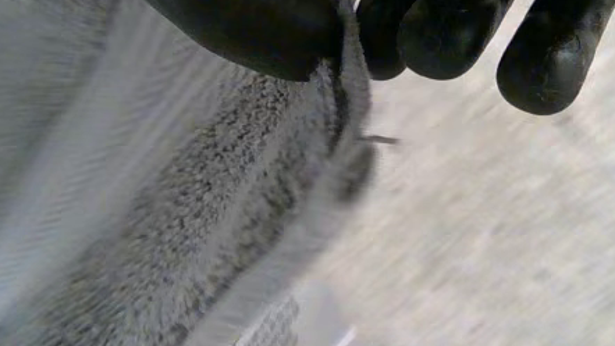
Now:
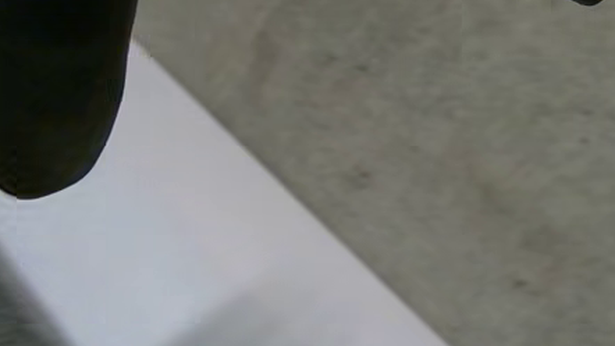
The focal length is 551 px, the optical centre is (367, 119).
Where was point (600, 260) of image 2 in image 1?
out of view
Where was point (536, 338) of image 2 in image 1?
out of view
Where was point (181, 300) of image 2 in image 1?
out of view
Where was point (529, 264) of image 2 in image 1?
out of view
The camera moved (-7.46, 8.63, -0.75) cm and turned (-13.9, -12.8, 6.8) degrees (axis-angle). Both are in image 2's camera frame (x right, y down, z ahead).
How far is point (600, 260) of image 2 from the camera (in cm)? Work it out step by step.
Same point in image 1: out of view, so can't triangulate
Estimated depth ~ 54.4 cm
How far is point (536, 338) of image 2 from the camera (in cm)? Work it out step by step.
Same point in image 1: out of view, so can't triangulate
Estimated depth ~ 57.2 cm
